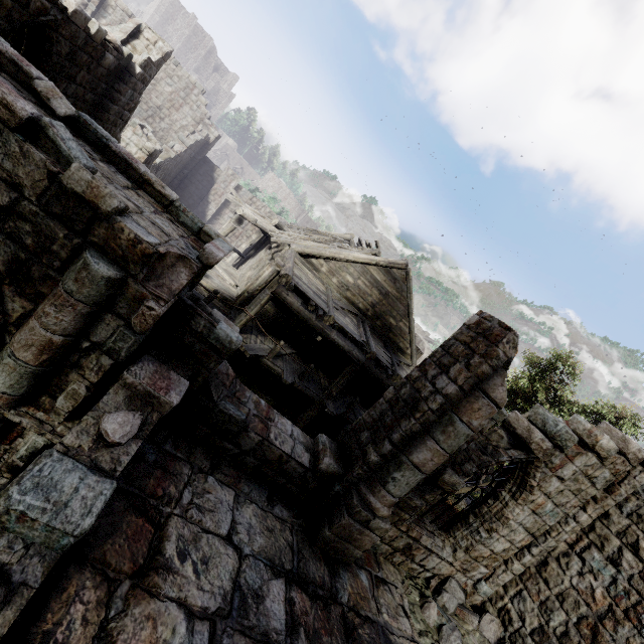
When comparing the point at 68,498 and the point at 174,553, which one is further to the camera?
the point at 174,553

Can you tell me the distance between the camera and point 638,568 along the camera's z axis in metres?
6.65

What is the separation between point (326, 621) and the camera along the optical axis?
16.7 ft

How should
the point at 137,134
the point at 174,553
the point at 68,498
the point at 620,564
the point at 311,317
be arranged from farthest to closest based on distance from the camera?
the point at 137,134
the point at 311,317
the point at 620,564
the point at 174,553
the point at 68,498

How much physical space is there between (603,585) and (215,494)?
8.36m

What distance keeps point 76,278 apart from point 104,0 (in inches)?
1131

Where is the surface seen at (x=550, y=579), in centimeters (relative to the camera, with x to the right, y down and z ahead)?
(535, 600, 752)

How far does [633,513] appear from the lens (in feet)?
23.7

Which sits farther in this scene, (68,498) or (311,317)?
(311,317)

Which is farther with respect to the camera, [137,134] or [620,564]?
[137,134]

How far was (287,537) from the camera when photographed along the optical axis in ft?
18.9

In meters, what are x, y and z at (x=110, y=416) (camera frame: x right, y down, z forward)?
(-2.48, 1.10, 3.77)

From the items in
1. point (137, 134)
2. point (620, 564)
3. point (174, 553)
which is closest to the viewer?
point (174, 553)

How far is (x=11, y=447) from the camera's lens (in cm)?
434

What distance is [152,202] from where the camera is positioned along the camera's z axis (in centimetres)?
496

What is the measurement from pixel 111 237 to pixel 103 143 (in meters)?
2.27

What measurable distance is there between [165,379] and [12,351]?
1.65 m

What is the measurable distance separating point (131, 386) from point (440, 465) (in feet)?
18.8

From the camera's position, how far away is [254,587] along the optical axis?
4.60 meters

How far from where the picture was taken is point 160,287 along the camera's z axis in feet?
13.1

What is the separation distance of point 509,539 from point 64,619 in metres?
8.92

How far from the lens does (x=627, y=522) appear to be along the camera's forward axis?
7211 mm

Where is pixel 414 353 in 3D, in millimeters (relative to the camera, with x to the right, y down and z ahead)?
(4544, 1564, 15891)
